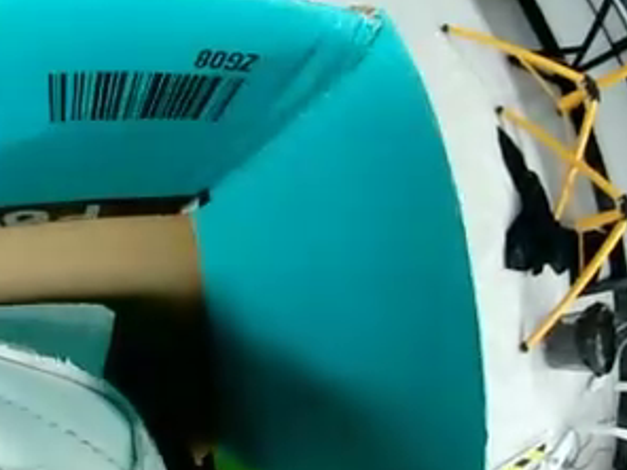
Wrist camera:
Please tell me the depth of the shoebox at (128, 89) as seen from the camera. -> 0.088 metres
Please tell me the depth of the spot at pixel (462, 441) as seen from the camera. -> 0.075 metres
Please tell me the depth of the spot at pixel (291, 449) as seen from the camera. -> 0.132 metres
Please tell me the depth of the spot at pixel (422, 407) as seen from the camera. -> 0.085 metres
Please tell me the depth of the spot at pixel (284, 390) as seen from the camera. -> 0.135 metres
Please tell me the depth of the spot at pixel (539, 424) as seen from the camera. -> 1.592 metres
